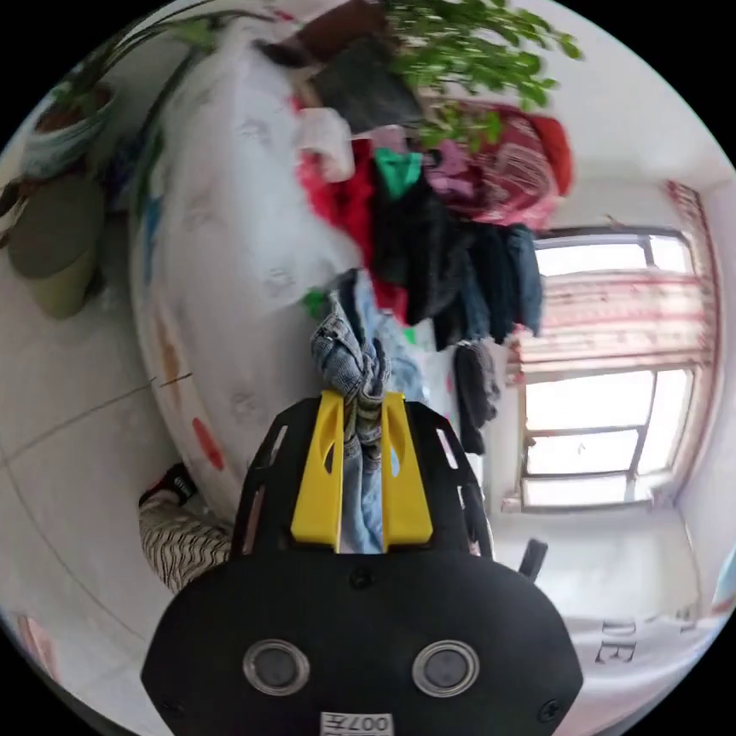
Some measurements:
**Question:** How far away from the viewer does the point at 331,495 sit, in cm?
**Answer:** 6.7 centimeters.

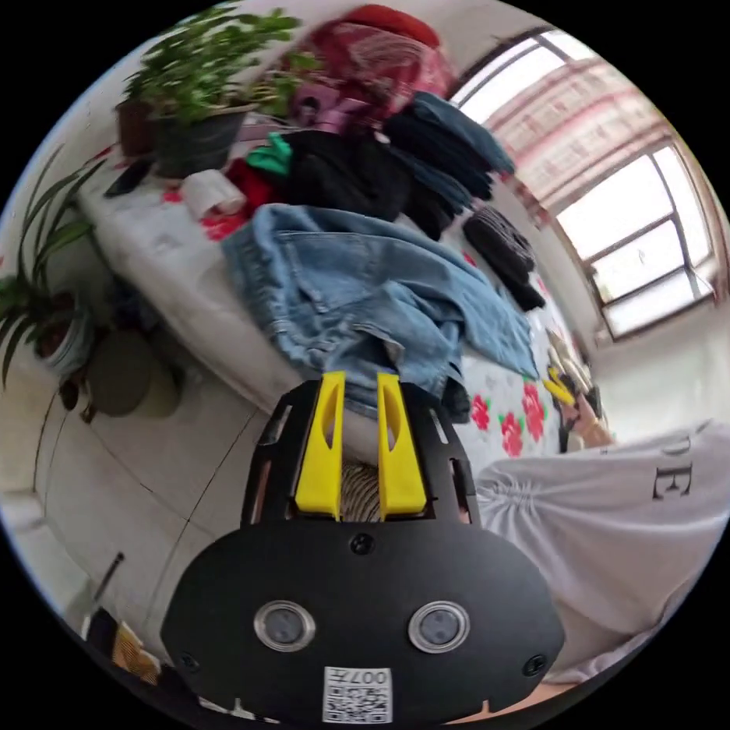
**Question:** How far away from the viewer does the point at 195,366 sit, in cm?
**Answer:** 77.8 centimeters.

